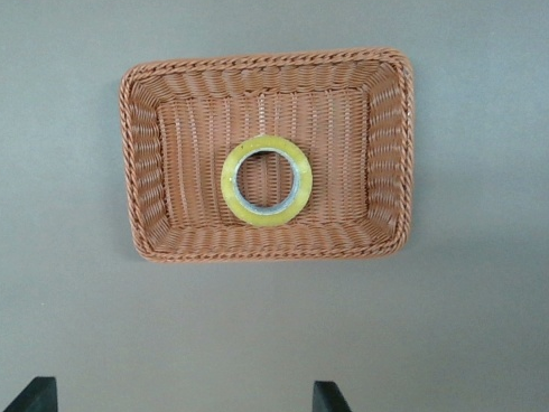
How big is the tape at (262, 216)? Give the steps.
Physical span ≈ 11.2 cm
Edges: (221, 180), (312, 180)
Span in pixels = 312 - 221 = 91 px
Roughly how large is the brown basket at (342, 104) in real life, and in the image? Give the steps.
Physical span ≈ 34.2 cm
Edges: (125, 159), (411, 151)
Span in pixels = √((411 - 125)² + (159 - 151)²) = 286 px
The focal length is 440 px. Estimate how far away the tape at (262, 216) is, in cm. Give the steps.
Depth = focal length × physical span / span in pixels = 440 × 11.2 / 91 = 54.2 cm
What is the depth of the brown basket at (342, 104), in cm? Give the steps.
Depth = focal length × physical span / span in pixels = 440 × 34.2 / 286 = 52.6 cm
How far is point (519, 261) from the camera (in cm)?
58.2
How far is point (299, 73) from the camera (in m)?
0.520
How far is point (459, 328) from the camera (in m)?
0.607
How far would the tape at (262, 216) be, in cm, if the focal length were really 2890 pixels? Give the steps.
Depth = focal length × physical span / span in pixels = 2890 × 11.2 / 91 = 355.7 cm
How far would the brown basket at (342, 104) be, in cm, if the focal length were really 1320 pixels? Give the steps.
Depth = focal length × physical span / span in pixels = 1320 × 34.2 / 286 = 157.8 cm
